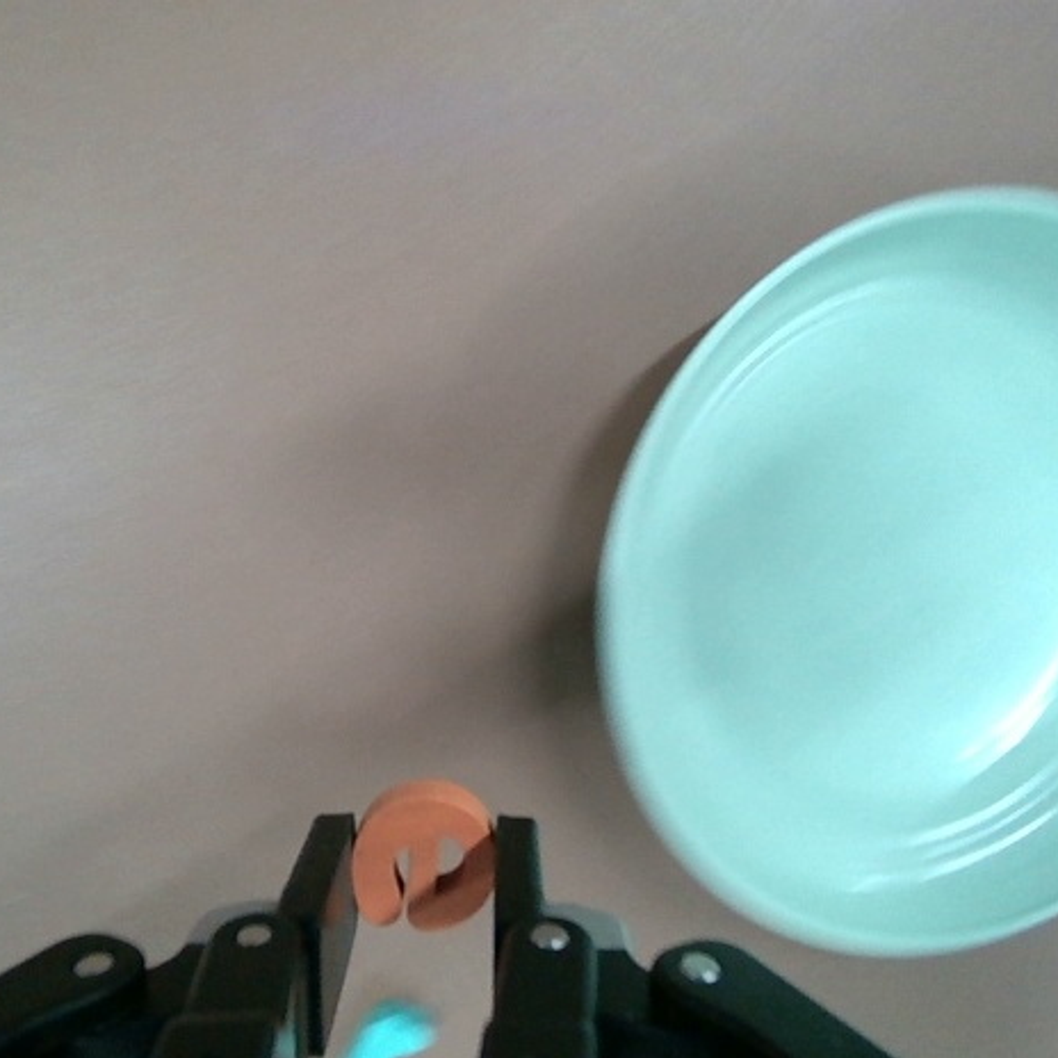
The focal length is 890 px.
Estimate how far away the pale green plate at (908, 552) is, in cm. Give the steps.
Real span ≈ 19.7 cm
Edge pixels: (905, 204), (905, 954)
Apparent span = 954 - 204 = 750 px
Distance from the camera = focal length × real span / apparent span = 890 × 19.7 / 750 = 23.4 cm
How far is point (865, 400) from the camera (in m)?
0.235
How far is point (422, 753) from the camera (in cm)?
23.5
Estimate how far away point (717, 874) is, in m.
0.227
